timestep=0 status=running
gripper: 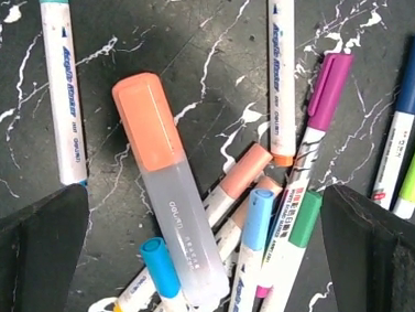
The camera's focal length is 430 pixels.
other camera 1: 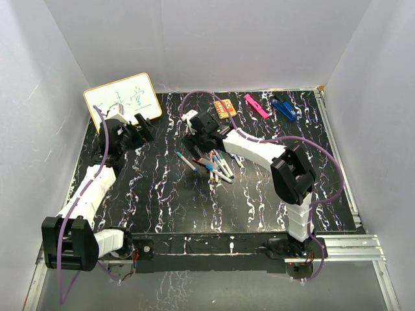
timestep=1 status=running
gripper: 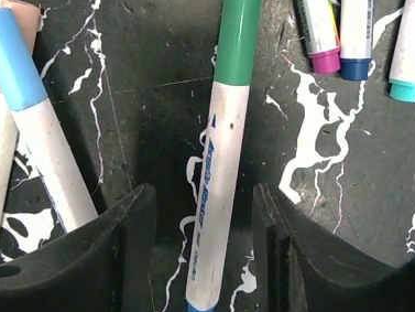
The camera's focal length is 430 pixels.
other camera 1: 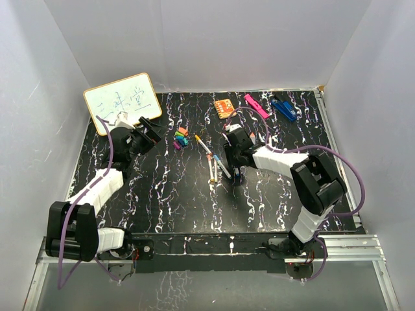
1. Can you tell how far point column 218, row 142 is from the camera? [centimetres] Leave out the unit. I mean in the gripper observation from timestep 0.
22.9
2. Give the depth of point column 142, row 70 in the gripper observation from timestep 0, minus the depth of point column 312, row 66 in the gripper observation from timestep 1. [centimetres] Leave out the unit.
6.6
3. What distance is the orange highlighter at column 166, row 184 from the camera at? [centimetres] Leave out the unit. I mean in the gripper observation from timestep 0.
20.9
